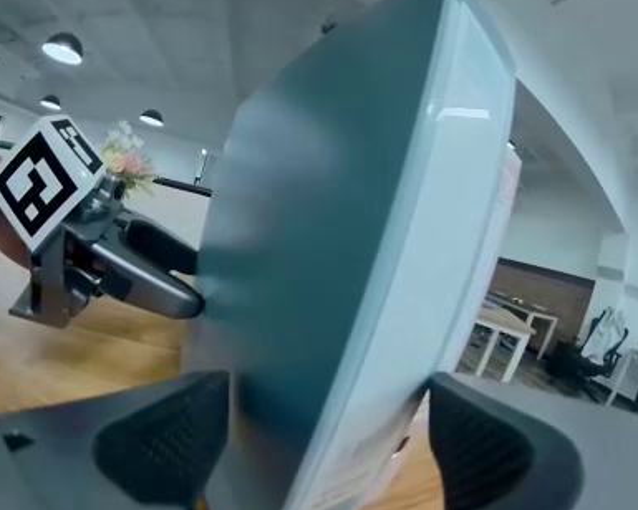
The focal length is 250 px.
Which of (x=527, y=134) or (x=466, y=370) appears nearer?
(x=466, y=370)

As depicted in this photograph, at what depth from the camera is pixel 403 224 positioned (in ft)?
0.175

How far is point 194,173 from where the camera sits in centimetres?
527.0

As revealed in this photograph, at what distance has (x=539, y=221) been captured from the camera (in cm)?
333.4

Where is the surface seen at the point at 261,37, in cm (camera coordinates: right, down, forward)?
(-86.3, -319.6, 289.3)

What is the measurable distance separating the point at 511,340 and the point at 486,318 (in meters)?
2.540

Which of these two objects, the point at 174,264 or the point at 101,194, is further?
the point at 174,264

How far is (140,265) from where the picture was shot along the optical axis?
6.20 inches

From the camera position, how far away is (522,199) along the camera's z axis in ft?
11.973

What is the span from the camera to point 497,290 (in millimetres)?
3761

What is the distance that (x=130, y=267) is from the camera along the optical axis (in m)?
0.151

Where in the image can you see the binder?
[345,275]

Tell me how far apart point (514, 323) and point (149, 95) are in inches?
282.48

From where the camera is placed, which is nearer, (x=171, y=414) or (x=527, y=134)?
(x=171, y=414)

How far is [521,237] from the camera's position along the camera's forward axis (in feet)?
11.742

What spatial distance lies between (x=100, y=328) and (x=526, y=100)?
2119mm

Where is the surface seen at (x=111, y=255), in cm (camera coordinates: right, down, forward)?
(-14.5, 0.1, 14.6)

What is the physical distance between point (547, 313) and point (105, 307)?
4461mm
